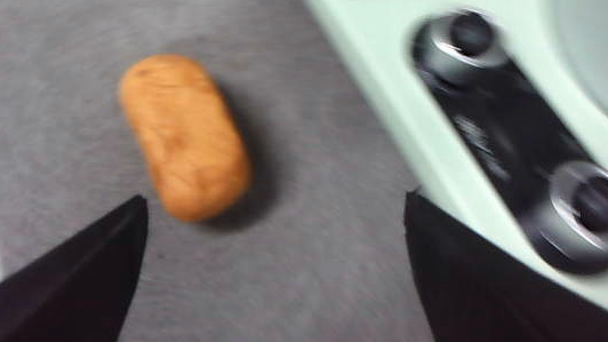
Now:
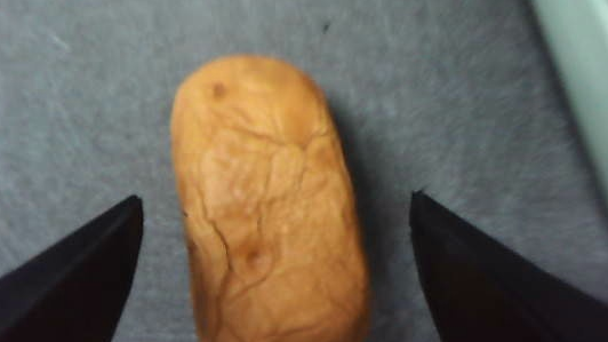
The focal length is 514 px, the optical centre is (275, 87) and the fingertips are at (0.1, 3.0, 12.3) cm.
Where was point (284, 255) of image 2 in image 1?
[193, 135]
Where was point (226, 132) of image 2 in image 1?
[151, 88]
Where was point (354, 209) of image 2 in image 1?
[227, 110]
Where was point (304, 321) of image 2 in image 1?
[210, 163]
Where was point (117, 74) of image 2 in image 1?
[80, 93]
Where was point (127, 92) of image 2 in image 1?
[89, 101]
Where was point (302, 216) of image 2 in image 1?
[198, 116]
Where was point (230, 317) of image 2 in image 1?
[172, 169]
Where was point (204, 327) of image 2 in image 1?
[160, 180]
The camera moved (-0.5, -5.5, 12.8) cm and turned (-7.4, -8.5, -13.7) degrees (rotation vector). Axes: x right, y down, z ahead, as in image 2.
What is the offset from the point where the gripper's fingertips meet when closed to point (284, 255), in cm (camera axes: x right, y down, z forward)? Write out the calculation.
Match in image 1: (193, 135)
Lens distortion: small
Without the rotation = (193, 135) rotated by (7.4, 8.5, 13.7) degrees = (268, 57)
Disparity in y = 57 - 255 = -198 px
Pixels from centre = 57 - 87 = -30 px
Depth = (focal length * move down - pixels from centre * move ahead) / disparity = (514 * (-5.5) - (-30) * 12.8) / (-198) = (-2827 - (-384)) / (-198) = -2443 / (-198) = 12.3 cm
Right of the camera = (x - centre x) * depth / focal length = (284 - 275) * 12.3 / 514 = 0.2 cm
Down from the camera = (y - centre y) * depth / focal length = (255 - 87) * 12.3 / 514 = 4.0 cm
From the fingertips = (right, down, depth) - fingertips = (0.2, 4.0, 12.3) - (0.1, 3.0, 12.3) = (0.1, 1.0, 0.0) cm
Would closing now pinch that exact spot? maybe
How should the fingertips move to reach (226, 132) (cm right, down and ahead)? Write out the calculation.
Match in image 1: (151, 88)
Lens distortion: small
Without the rotation = (151, 88) rotated by (7.4, 8.5, 13.7) degrees = (239, 2)
Disparity in y = 2 - 132 = -130 px
Pixels from centre = 2 - 87 = -85 px
Depth = (focal length * move down - pixels from centre * move ahead) / disparity = (514 * (-5.5) - (-85) * 12.8) / (-130) = (-2827 - (-1088)) / (-130) = -1739 / (-130) = 13.4 cm
Right of the camera = (x - centre x) * depth / focal length = (226 - 275) * 13.4 / 514 = -1.3 cm
Down from the camera = (y - centre y) * depth / focal length = (132 - 87) * 13.4 / 514 = 1.2 cm
From the fingertips = (right, down, depth) - fingertips = (-1.3, 1.2, 13.4) - (0.1, 3.0, 12.3) = (-1.4, -1.8, 1.1) cm
Would closing now pinch that exact spot? no
